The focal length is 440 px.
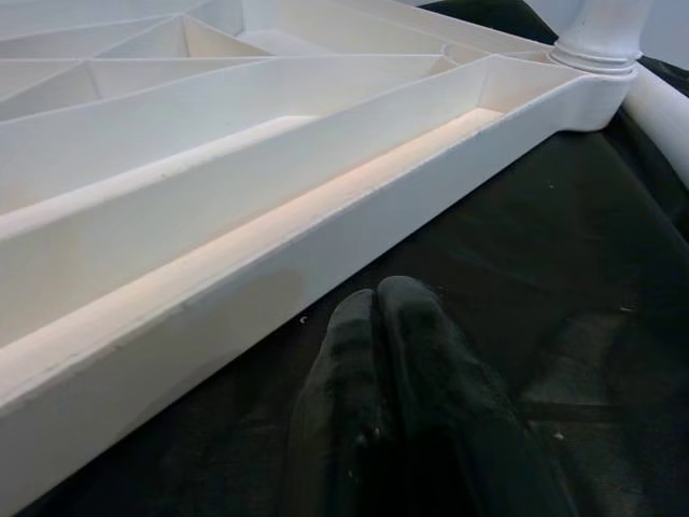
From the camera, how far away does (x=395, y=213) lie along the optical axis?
5.56 inches

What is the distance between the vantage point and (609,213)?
0.637ft

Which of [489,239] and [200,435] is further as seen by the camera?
[489,239]

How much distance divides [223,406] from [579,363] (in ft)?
0.33

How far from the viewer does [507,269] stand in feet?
0.54

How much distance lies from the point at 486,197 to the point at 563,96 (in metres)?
0.10

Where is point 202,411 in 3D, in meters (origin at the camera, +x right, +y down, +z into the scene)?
(-0.037, 0.041, 0.111)

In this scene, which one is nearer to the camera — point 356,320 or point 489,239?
point 356,320

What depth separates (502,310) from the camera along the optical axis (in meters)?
0.15

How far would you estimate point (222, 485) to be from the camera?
0.10m

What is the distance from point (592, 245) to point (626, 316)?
50 mm

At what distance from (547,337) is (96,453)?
0.14 meters

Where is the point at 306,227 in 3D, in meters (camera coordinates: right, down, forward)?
(-0.010, -0.006, 0.109)

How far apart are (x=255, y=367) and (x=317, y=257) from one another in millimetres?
36

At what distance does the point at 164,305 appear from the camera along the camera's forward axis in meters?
0.09

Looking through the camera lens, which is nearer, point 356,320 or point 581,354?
point 356,320

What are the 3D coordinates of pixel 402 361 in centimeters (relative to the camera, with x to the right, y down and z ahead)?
(0.8, 1.6, 6.5)

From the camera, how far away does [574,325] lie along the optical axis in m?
0.13

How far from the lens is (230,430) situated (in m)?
0.11

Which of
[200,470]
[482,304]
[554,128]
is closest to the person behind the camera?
[200,470]

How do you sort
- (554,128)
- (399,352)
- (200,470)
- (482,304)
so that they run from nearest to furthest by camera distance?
(399,352) < (200,470) < (482,304) < (554,128)

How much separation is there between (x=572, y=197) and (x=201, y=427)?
0.612 ft

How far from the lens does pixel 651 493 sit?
9.8 cm
